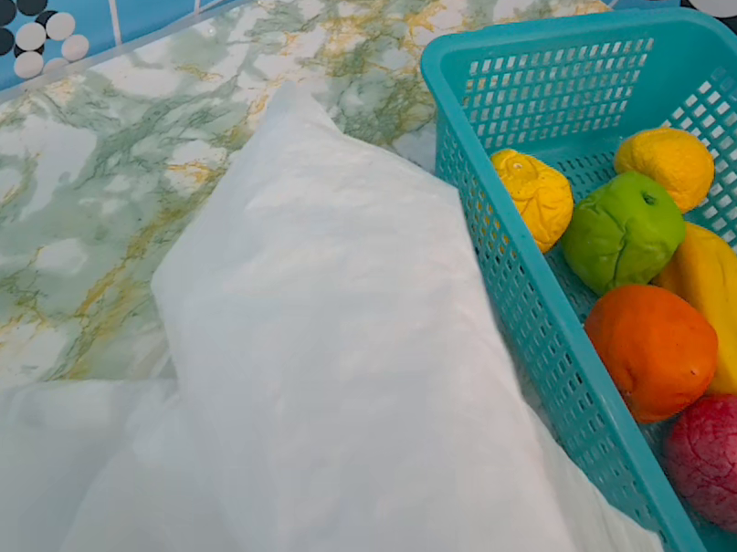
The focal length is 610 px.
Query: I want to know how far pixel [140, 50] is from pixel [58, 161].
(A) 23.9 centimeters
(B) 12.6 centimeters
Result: (B)
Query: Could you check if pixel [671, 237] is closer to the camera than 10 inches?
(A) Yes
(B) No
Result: (B)
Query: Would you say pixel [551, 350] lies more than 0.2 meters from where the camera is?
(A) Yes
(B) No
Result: (A)
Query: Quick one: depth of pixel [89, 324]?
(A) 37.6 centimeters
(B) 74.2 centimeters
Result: (A)
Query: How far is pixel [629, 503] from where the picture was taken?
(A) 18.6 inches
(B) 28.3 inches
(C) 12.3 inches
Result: (C)
